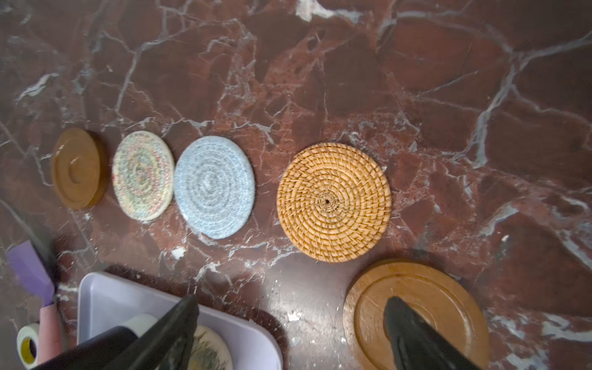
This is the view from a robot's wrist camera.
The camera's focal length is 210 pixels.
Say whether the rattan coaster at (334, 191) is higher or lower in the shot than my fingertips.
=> In the shot, the rattan coaster at (334, 191) appears higher than the fingertips.
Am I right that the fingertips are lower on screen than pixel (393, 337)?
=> No.
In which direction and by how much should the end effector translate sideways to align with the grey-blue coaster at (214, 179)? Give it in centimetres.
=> 8.0 centimetres to the left, more or less.
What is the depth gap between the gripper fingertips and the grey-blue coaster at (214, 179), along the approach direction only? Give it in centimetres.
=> It's 15.3 centimetres.
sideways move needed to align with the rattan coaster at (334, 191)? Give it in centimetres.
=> That's 4.6 centimetres to the right.
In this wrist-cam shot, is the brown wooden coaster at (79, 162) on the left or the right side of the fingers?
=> Confirmed: left.
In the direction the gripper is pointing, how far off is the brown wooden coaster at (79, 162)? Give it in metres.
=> 0.228 metres forward.
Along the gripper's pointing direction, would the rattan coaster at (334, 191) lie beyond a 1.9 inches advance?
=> yes
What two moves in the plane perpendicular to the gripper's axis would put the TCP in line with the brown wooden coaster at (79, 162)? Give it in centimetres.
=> Shift 30.1 centimetres to the left and 2.0 centimetres down.
